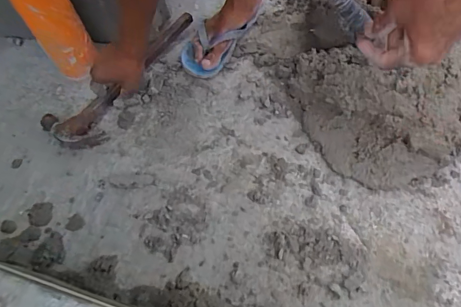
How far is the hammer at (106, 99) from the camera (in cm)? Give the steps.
Opposite edges: (43, 129), (193, 19)
Physical size parallel to the image plane ~ 35.8 cm
Apparent size = sqrt((193 - 43)**2 + (129 - 19)**2) = 186 px
Focal length ~ 370 px
Distance = focal length * physical size / apparent size = 370 * 35.8 / 186 = 71.2 cm
